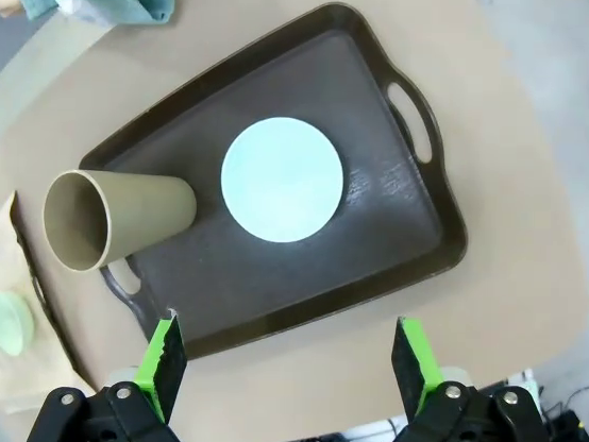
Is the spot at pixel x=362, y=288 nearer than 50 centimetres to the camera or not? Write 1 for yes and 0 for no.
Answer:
1
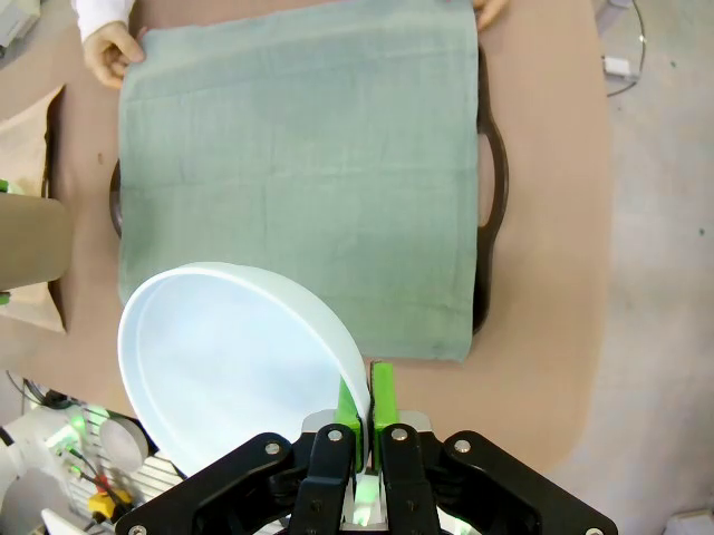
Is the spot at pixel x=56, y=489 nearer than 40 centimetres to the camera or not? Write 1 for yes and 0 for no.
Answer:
0
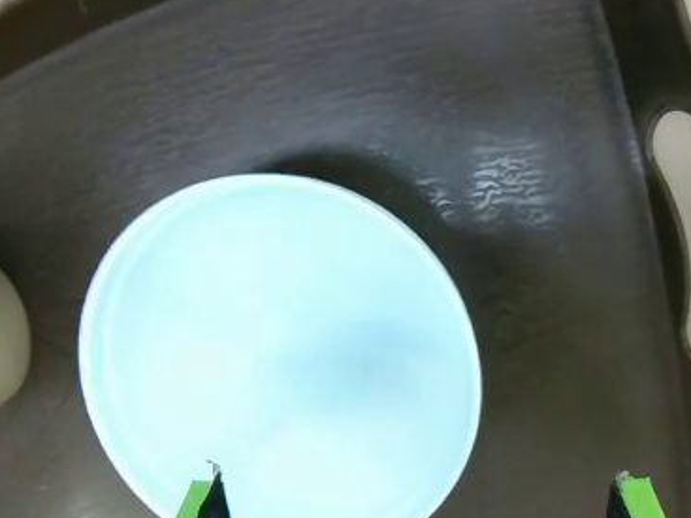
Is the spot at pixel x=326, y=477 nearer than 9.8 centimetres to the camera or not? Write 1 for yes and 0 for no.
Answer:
0
